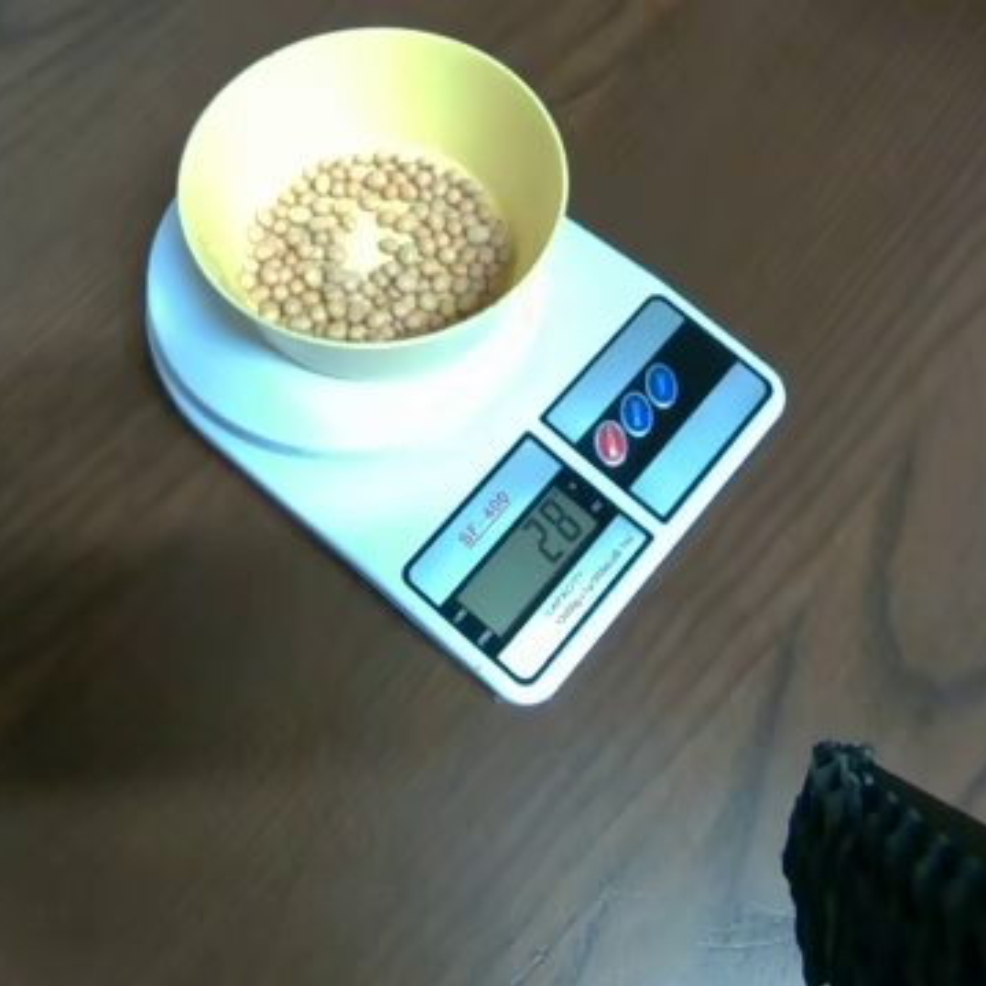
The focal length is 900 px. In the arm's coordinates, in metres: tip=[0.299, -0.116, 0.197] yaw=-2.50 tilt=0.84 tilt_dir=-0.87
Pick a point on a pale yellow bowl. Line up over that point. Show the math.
Pale yellow bowl: pixel (374, 86)
Spot straight below the gripper: (422, 841)
Offset right in the image ≈ -0.013 m
Offset up in the image ≈ 0.238 m
Image right, in the arm's axes = (cos(yaw), sin(yaw)) = (cos(-2.50), sin(-2.50)) = (-0.801, -0.598)
Image up, in the arm's axes = (-sin(yaw), cos(yaw)) = (0.598, -0.801)
Move = offset right · image right + offset up · image up = -0.013 · (-0.801, -0.598) + 0.238 · (0.598, -0.801) = (0.153, -0.183) m
Target = tip + move = (0.299, -0.116) + (0.153, -0.183) = (0.452, -0.299) m
Length of the move = √(0.153² + (-0.183)²) = 0.239 m
Lined up before moving (within 0.02 m)? 0.239 ≥ 0.02, so no
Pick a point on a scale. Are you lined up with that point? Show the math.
Scale: pixel (503, 479)
Spot straight below the gripper: (422, 841)
Offset right in the image ≈ 0.029 m
Offset up in the image ≈ 0.113 m
Image right, in the arm's axes = (cos(yaw), sin(yaw)) = (cos(-2.50), sin(-2.50)) = (-0.801, -0.598)
Image up, in the arm's axes = (-sin(yaw), cos(yaw)) = (0.598, -0.801)
Move = offset right · image right + offset up · image up = 0.029 · (-0.801, -0.598) + 0.113 · (0.598, -0.801) = (0.044, -0.108) m
Target = tip + move = (0.299, -0.116) + (0.044, -0.108) = (0.343, -0.224) m
Length of the move = √(0.044² + (-0.108)²) = 0.117 m
Lined up (within 0.02 m)? 0.117 ≥ 0.02, so no
